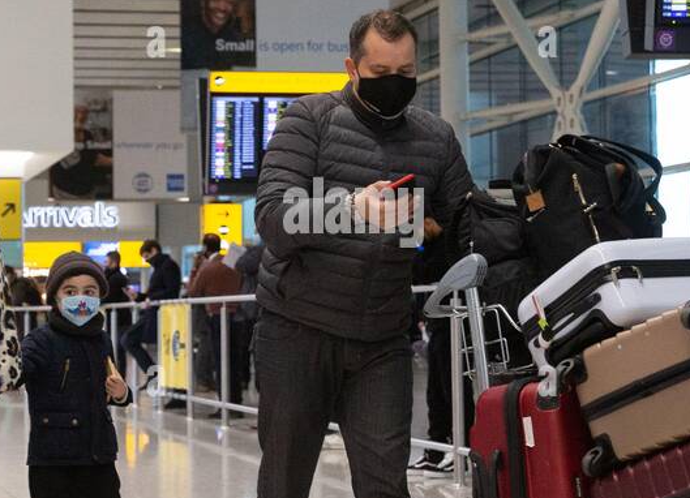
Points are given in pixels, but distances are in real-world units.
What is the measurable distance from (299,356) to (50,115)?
17343mm

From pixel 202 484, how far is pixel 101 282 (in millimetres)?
4320

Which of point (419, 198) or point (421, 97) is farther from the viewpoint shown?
point (421, 97)

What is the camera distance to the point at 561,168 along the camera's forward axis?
13.6 ft

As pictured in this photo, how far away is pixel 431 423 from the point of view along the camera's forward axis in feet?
33.6

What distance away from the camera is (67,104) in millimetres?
21248

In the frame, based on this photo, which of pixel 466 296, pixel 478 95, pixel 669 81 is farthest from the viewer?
pixel 478 95

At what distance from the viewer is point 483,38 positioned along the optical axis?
29856 millimetres

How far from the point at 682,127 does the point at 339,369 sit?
21.9m

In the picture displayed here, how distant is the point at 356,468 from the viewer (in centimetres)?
436

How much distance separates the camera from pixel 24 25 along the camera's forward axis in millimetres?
21296

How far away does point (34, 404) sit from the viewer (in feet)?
17.7

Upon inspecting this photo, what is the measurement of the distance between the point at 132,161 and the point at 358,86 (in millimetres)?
25978

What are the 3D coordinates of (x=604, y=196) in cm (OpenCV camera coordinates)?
(63, -13, 411)

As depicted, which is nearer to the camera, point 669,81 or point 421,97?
point 669,81

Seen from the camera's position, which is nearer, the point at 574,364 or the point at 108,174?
the point at 574,364

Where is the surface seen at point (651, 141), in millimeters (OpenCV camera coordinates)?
(4712, -1653, 26237)

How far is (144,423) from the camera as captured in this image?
15.7 m

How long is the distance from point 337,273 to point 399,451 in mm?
484

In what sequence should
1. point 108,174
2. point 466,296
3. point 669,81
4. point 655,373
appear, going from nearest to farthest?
point 655,373, point 466,296, point 669,81, point 108,174

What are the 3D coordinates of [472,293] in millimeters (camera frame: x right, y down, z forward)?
(311, 110, 4146)

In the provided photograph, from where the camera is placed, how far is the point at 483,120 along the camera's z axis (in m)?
31.5

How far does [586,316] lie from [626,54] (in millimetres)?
2797
